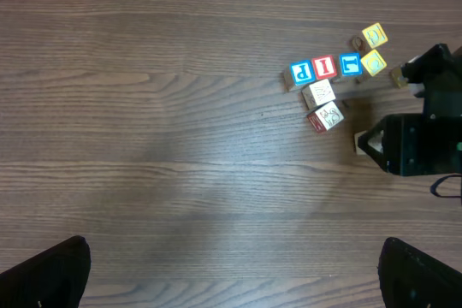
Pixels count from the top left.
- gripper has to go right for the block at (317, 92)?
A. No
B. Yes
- B
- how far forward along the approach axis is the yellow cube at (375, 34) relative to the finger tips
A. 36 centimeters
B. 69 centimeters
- A
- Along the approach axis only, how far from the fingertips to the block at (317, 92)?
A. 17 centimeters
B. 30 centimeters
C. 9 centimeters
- B
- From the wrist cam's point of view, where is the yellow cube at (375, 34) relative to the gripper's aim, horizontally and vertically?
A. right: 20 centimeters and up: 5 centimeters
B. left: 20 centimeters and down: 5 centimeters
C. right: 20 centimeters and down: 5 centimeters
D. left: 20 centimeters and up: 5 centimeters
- A
